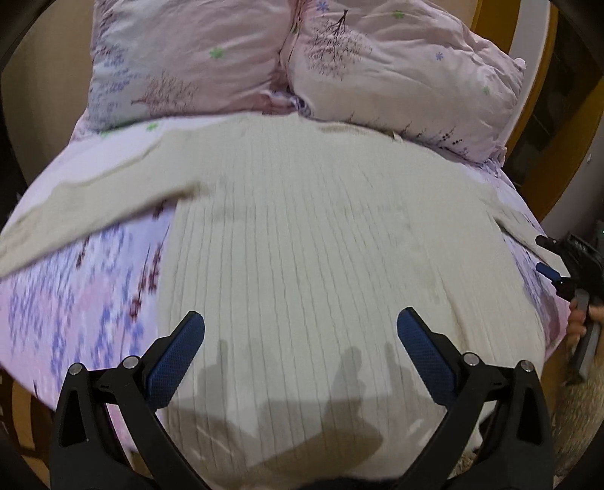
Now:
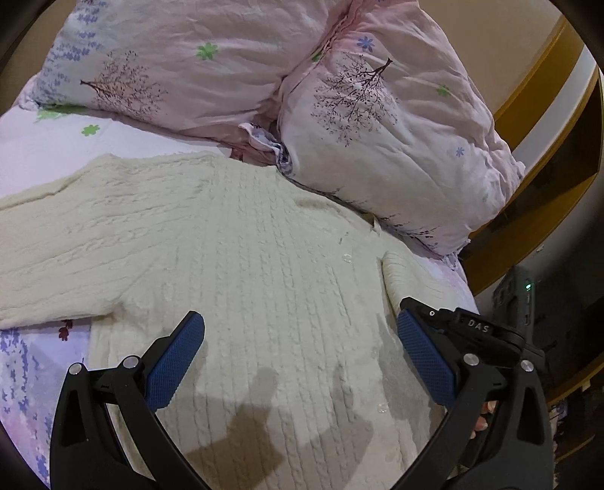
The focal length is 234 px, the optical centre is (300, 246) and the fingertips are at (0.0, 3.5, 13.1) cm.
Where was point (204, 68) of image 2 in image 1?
[219, 64]
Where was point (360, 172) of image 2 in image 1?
[361, 95]
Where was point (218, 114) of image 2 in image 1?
[243, 90]
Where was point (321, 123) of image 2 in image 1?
[317, 71]
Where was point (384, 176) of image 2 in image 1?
[380, 93]
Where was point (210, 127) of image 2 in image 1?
[240, 101]
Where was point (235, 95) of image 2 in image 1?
[248, 74]
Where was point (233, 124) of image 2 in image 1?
[256, 94]
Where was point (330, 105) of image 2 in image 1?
[318, 57]
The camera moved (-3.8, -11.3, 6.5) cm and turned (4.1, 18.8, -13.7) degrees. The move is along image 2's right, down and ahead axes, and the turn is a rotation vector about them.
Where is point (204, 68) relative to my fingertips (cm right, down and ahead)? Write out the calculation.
Match in image 1: (219, 64)
Lens distortion: too large to triangulate
Depth ≈ 18.7 cm
Right of the camera ≈ -10.7 cm
Down from the camera ≈ -20.0 cm
From the fingertips = (right, down, depth) - fingertips = (-10.7, -20.0, 18.7) - (0.0, 3.5, 13.1) = (-10.7, -23.5, 5.6) cm
Between the fingers? no
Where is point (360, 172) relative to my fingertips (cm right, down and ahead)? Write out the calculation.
Match in image 1: (361, 95)
Lens distortion: too large to triangulate
Depth ≈ 31.0 cm
Right of the camera ≈ 8.5 cm
Down from the camera ≈ -10.5 cm
From the fingertips = (right, down, depth) - fingertips = (8.5, -10.5, 31.0) - (0.0, 3.5, 13.1) = (8.5, -14.0, 17.9) cm
Between the fingers? no
